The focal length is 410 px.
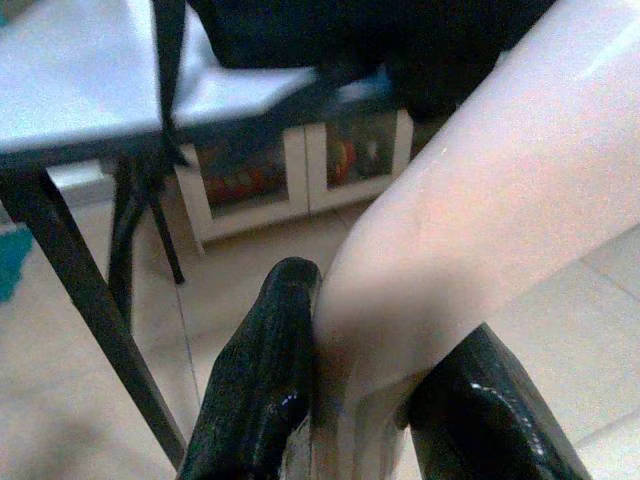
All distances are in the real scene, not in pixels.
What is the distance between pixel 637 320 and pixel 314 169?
819mm

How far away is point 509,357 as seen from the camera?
60 millimetres

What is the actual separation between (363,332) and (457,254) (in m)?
0.02

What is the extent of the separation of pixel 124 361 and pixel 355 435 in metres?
0.42

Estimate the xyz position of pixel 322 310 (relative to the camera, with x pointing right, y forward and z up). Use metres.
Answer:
(0.000, 0.065, -0.012)

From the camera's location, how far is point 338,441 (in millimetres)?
70

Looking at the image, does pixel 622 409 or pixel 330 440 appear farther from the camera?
pixel 622 409

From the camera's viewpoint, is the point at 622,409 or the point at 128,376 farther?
the point at 622,409

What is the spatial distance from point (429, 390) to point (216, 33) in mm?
304

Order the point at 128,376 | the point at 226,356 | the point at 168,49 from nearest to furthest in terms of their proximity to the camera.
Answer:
the point at 226,356 < the point at 168,49 < the point at 128,376

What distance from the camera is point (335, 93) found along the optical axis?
0.27 m

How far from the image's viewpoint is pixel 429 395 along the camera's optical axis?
0.200 ft

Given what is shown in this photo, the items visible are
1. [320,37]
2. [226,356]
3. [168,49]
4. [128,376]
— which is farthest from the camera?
[128,376]

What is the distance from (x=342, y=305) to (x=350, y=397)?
0.051 ft

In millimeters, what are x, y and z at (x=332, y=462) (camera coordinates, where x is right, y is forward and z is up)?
(2, 74, -41)

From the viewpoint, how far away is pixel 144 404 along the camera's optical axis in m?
0.47

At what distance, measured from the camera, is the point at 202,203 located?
103.2cm

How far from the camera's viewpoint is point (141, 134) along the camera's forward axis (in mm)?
248

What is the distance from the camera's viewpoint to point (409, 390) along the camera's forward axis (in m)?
0.06

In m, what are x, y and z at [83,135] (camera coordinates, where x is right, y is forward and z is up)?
(-0.141, 0.240, 0.061)

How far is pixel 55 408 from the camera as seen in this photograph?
80.8 centimetres

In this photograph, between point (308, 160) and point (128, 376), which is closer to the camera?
point (128, 376)

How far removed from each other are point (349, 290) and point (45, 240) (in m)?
0.33
